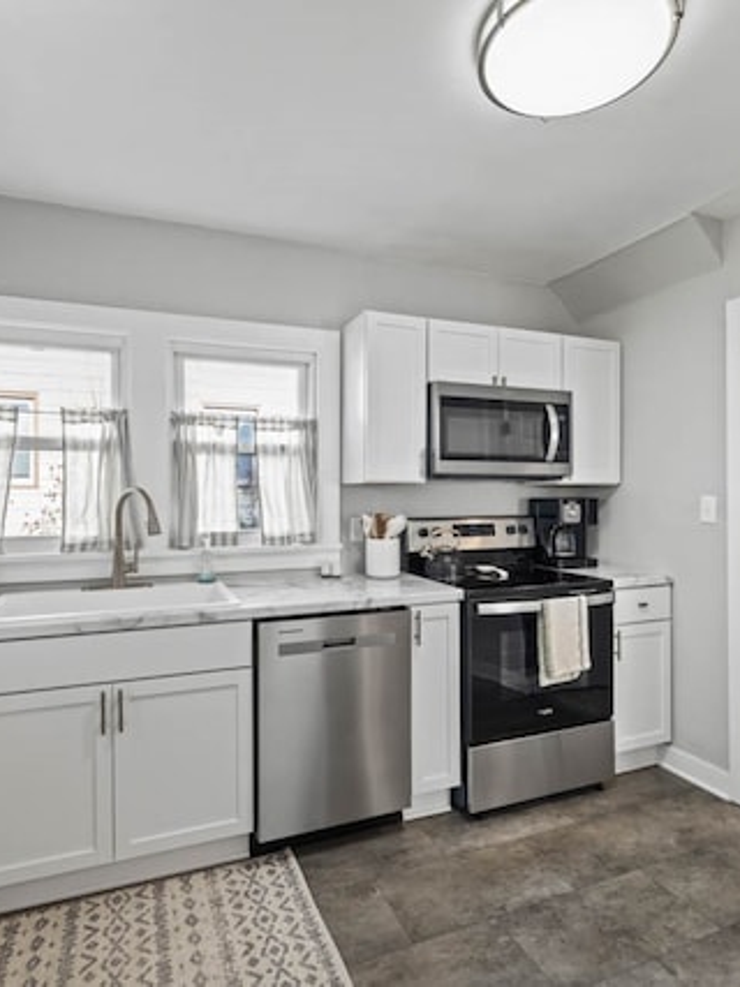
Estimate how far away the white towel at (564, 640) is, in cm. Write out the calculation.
Edges: (561, 597), (566, 683)
Real span ≈ 37.0 cm
Span in the image = √((566 - 561)² + (683 - 597)²) = 86 px
Focal length ≈ 610 px
Distance = focal length · real span / span in the image = 610 · 37.0 / 86 = 262.4 cm
